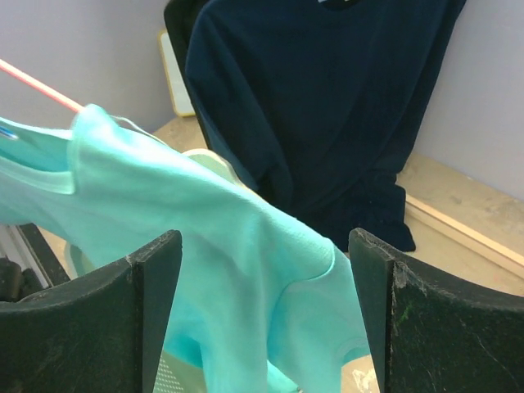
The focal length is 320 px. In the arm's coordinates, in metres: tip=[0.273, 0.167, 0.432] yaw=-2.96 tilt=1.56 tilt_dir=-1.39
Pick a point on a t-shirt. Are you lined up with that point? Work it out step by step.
T-shirt: at (313, 93)
Going straight down, the gripper lands at: (304, 379)
Offset right in the picture ≈ 0.049 m
Offset up in the picture ≈ 0.326 m
Picture right, in the arm's axes = (cos(yaw), sin(yaw)) = (cos(-2.96), sin(-2.96)) = (-0.984, -0.181)
Picture up, in the arm's axes = (-sin(yaw), cos(yaw)) = (0.181, -0.984)
Move = offset right · picture right + offset up · picture up = 0.049 · (-0.984, -0.181) + 0.326 · (0.181, -0.984) = (0.011, -0.330) m
New position = tip + move = (0.273, 0.167) + (0.011, -0.330) = (0.284, -0.163) m
Distance to move = √(0.011² + (-0.330)²) = 0.330 m
Lined up (within 0.02 m)? 0.330 ≥ 0.02, so no
